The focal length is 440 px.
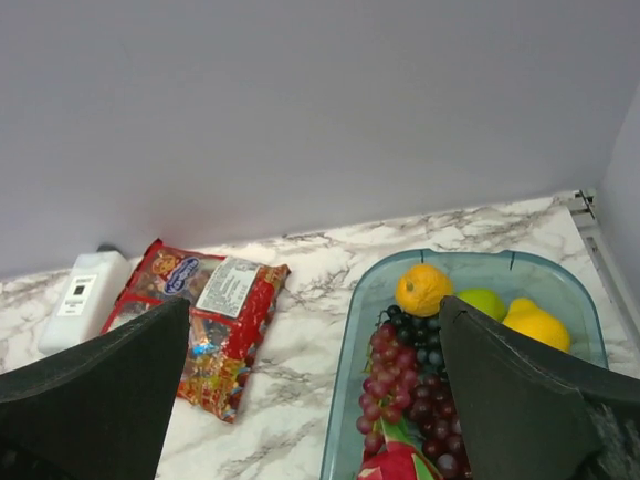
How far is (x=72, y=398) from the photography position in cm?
8.2

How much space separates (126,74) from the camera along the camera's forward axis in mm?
471

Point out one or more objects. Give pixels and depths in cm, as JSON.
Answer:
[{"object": "fruit container", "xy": [342, 369], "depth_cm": 44.4}]

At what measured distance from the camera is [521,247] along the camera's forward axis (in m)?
0.576

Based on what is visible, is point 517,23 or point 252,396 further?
point 252,396

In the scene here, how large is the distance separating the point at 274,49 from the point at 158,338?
0.396 metres

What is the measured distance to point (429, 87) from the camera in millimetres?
485

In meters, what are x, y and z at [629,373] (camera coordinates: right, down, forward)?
(0.337, 0.145, 0.456)

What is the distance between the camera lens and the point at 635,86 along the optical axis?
0.483 m

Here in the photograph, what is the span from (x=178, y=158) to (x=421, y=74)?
316 millimetres

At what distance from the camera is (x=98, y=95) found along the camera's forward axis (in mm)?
492

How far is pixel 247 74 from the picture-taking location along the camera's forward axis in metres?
0.472

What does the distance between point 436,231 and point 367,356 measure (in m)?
0.233

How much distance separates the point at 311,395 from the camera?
0.521m

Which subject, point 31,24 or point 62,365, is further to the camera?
point 31,24

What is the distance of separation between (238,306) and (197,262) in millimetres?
106

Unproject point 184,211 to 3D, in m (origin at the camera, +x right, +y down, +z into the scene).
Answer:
(-0.200, -0.041, 0.644)

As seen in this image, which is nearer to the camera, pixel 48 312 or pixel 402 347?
pixel 402 347
